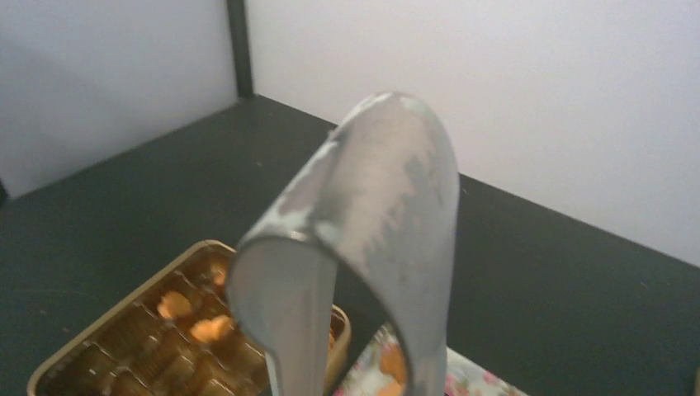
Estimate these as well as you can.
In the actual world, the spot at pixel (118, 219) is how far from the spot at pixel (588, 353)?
57.2 cm
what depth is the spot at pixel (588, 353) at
36.3 cm
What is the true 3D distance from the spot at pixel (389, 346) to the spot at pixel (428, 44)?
43.3 cm
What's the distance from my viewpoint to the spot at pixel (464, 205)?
53.5 cm
